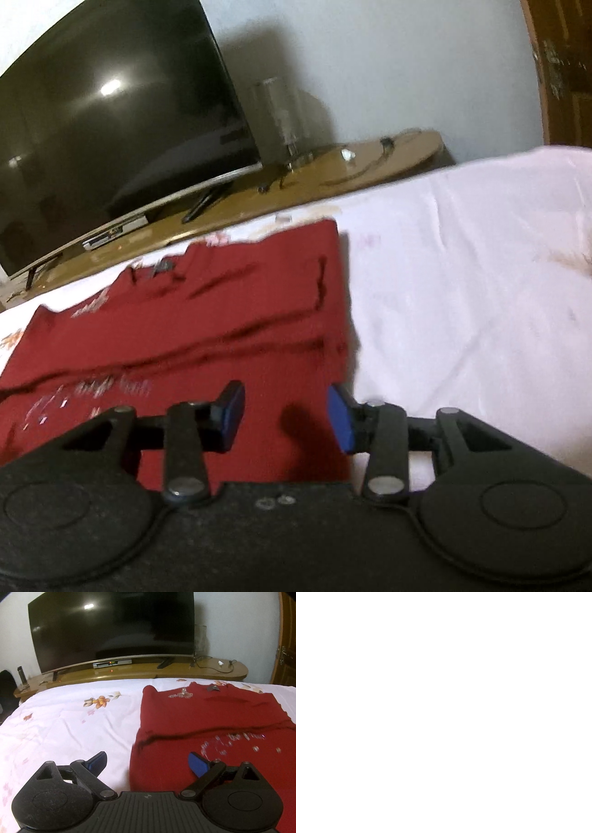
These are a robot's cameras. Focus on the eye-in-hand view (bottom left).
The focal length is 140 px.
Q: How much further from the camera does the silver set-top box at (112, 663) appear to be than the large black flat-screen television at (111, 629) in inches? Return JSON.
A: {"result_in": 6}
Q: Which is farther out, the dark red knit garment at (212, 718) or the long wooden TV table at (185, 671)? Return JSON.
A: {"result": "long wooden TV table"}
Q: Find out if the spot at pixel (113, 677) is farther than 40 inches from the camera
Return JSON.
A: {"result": false}
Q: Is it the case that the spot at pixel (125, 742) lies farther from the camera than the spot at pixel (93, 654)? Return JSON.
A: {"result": false}
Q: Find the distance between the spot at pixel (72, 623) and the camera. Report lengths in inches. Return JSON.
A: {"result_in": 25}
